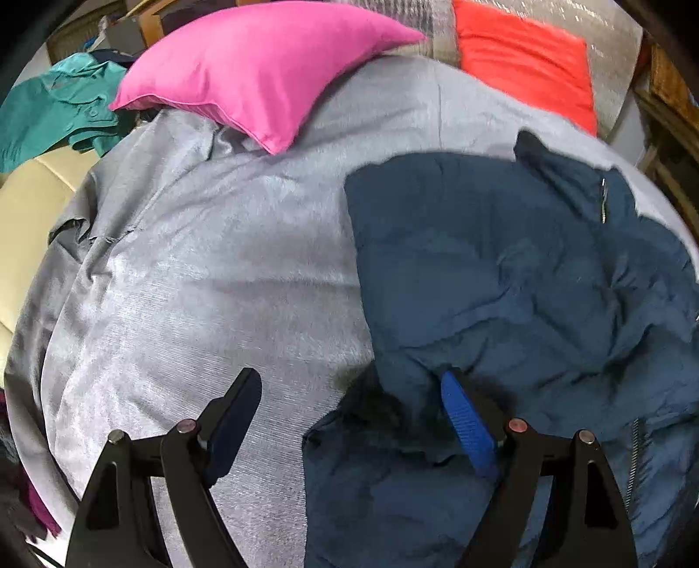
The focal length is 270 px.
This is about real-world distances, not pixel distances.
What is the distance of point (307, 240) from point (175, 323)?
13.1cm

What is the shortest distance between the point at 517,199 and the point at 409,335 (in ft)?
0.507

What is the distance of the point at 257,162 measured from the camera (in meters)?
0.285

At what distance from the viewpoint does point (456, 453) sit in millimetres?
116

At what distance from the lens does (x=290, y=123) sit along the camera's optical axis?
23.3cm

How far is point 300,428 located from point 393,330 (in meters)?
0.081

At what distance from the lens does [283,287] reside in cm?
19.4

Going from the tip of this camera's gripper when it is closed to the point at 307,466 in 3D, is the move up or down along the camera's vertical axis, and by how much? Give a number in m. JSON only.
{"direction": "down", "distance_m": 0.058}

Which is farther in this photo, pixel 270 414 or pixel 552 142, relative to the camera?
pixel 552 142

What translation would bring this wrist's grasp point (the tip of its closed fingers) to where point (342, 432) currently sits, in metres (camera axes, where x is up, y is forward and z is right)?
(-0.037, 0.003, -0.003)

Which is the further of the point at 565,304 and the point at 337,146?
the point at 337,146

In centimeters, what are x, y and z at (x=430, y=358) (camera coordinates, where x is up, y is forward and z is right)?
(-2.9, 12.6, 4.0)

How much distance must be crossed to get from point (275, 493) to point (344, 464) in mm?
50

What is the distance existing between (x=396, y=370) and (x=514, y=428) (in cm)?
6.9

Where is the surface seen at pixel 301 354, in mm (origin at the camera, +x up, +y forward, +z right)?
(-35, 169, -30)

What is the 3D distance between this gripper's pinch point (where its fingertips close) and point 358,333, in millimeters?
45

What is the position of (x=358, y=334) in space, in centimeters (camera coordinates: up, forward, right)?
(-2.2, 17.2, 0.6)

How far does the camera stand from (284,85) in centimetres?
21.0

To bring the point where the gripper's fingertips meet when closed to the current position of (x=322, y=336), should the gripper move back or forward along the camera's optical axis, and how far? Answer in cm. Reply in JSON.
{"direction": "forward", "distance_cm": 4.3}

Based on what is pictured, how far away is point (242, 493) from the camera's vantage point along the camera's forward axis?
0.415ft

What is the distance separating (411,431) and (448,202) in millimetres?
144

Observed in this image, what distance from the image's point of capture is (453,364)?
0.402 feet

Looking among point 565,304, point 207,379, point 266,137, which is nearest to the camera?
point 565,304

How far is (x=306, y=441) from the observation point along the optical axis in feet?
0.453

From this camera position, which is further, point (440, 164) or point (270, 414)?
point (440, 164)

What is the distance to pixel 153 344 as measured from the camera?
0.182 m

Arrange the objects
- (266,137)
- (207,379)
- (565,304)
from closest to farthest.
(565,304) < (207,379) < (266,137)
